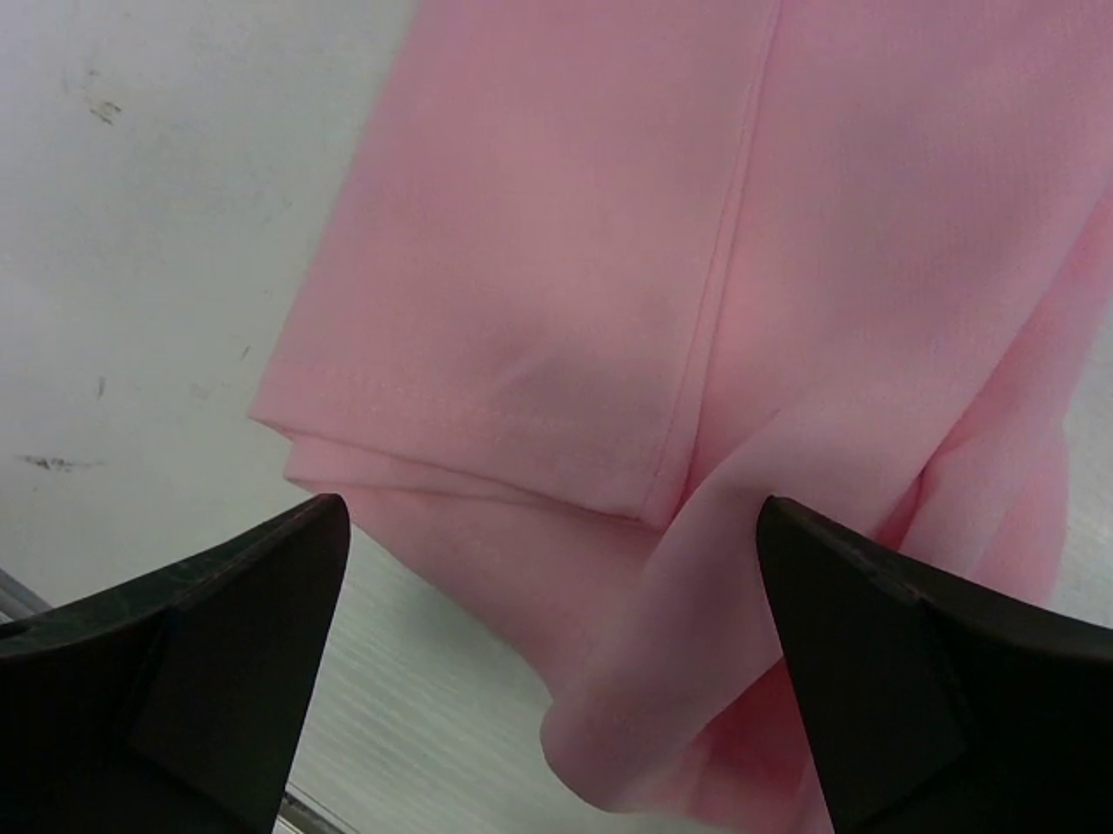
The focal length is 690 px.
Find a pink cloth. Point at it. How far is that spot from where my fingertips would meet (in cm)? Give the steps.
Where the fingertips would meet: at (539, 501), depth: about 14.9 cm
Pink cloth: at (670, 261), depth: about 17.5 cm
Forward = object depth - fingertip depth = 17.5 - 14.9 = 2.6 cm
Right of the fingertips: about 3.3 cm
Down from the fingertips: about -5.8 cm
Straight-line distance = sqrt(forward^2 + right^2 + down^2) = sqrt(2.6^2 + 3.3^2 + (-5.8)^2) = 7.2 cm
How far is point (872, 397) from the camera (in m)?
0.152
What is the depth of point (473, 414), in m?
0.183
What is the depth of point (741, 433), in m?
0.171
